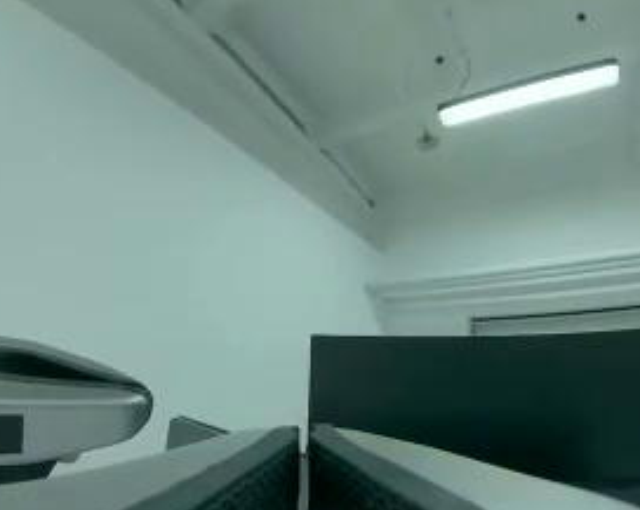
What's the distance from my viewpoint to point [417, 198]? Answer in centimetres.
389 cm

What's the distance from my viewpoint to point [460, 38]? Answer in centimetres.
230 cm

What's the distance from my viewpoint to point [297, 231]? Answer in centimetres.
282 cm

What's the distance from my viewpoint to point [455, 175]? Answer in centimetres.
364 cm

